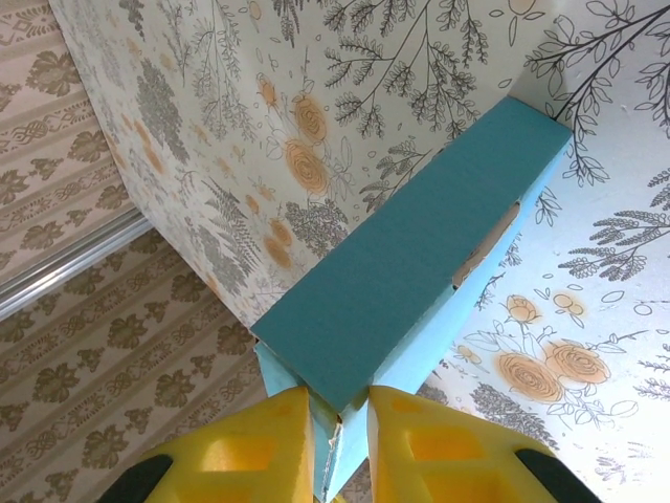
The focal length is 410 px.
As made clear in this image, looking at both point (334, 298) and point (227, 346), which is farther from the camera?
point (227, 346)

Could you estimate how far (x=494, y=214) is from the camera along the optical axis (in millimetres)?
117

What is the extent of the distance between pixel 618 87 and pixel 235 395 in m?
0.751

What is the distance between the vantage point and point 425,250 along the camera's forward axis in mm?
108

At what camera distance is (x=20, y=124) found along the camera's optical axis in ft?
1.778

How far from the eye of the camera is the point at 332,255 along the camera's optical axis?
0.347 ft

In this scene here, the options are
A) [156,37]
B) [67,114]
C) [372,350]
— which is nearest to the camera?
[372,350]

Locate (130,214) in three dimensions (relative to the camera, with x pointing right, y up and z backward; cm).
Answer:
(-42.4, 7.5, -83.0)

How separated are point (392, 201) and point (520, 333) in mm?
152

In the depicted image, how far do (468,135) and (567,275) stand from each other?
3.56 inches

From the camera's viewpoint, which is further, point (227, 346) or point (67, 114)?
point (227, 346)

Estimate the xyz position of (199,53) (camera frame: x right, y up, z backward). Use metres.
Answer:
(-0.100, 0.141, -0.291)

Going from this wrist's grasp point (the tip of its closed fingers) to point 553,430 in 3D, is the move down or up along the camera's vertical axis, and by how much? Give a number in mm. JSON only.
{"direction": "down", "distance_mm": 79}

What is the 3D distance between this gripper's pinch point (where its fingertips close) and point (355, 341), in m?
0.015

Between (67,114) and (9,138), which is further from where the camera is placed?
(67,114)

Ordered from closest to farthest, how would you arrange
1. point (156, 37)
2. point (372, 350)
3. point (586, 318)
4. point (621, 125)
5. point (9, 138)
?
point (372, 350), point (621, 125), point (586, 318), point (156, 37), point (9, 138)

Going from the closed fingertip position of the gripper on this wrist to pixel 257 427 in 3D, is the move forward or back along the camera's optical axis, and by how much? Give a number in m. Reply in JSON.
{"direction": "back", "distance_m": 0.021}

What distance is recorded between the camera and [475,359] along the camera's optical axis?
0.274 metres

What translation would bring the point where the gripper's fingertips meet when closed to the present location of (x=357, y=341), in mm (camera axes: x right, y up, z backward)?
(3, 15, 0)

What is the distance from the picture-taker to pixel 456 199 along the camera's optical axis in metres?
0.119

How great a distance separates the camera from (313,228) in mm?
327

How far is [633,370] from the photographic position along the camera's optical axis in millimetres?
187

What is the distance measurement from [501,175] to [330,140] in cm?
13.8

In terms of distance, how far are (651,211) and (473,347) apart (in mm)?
149

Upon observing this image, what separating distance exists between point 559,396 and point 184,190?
44.4 centimetres

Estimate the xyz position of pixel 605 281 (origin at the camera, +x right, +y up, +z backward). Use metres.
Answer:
(0.112, -0.013, -0.170)

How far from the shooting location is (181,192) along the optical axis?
1.702 ft
